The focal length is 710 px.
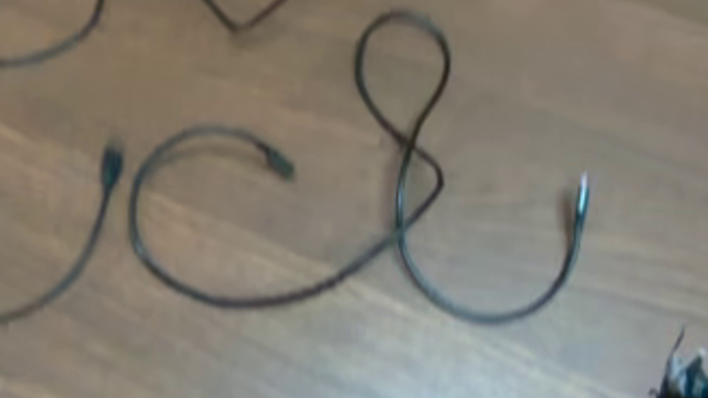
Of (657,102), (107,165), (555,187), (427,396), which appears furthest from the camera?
(657,102)

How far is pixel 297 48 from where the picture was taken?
0.613 meters

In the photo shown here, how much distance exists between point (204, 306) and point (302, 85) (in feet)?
0.671

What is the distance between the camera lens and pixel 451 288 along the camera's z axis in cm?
54.0

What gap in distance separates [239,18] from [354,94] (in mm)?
127

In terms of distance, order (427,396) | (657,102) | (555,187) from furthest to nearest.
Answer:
(657,102) → (555,187) → (427,396)

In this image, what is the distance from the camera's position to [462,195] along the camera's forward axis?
57.2 cm

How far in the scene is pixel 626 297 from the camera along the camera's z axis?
21.72 inches

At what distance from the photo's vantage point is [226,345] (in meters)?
0.505

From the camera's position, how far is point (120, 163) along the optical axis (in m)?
0.549

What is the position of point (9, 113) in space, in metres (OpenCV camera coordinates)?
(-0.282, -0.070, 0.558)

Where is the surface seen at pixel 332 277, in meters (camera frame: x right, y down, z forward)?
(-0.017, 0.059, 0.532)

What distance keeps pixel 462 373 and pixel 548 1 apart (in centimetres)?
36.1

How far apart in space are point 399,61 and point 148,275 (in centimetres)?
28.0

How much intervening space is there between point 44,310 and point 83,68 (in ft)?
0.683

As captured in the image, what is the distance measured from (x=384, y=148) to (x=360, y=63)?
84mm

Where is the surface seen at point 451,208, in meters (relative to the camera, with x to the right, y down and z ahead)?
(0.077, 0.007, 0.566)

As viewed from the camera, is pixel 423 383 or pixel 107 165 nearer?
pixel 423 383

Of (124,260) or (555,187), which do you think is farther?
(555,187)

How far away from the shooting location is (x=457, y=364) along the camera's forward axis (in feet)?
1.699

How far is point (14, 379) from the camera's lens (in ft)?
1.573

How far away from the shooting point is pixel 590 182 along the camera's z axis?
589 millimetres

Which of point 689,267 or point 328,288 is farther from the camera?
point 689,267
